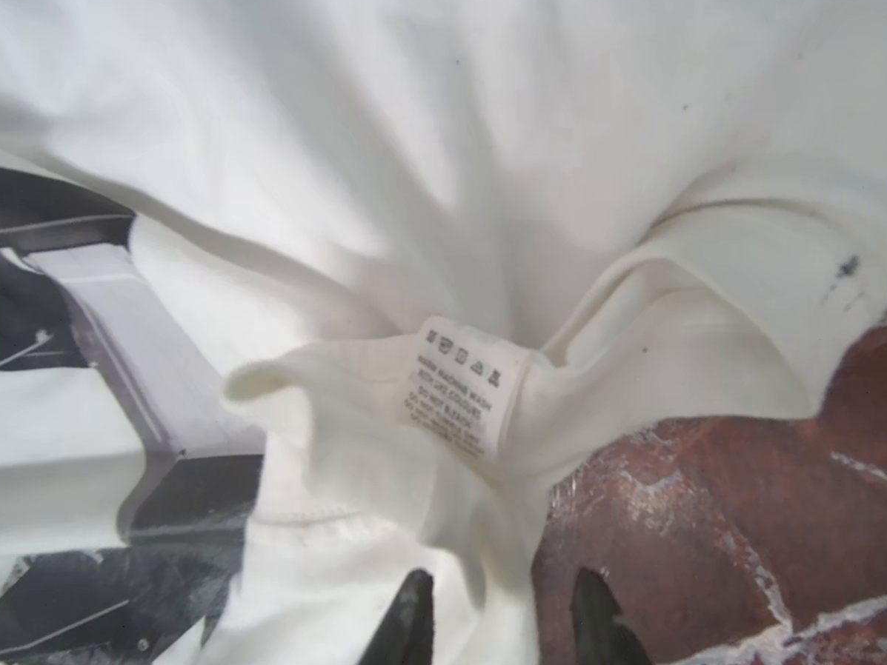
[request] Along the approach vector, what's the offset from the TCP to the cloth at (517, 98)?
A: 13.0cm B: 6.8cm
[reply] B
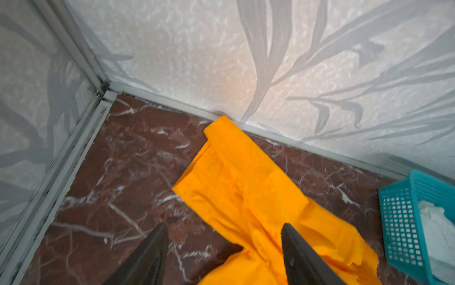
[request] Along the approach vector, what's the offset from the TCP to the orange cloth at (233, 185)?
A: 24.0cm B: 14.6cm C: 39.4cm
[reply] A
